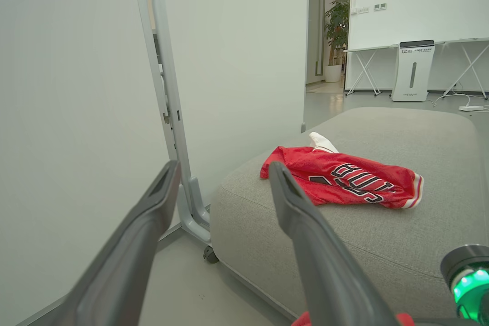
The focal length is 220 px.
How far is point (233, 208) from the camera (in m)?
0.520
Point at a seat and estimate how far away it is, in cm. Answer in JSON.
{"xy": [381, 235], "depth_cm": 34.1}
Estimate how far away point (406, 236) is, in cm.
32.7
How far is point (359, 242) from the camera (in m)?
0.348
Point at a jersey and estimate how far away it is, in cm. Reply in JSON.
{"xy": [345, 180], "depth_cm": 40.2}
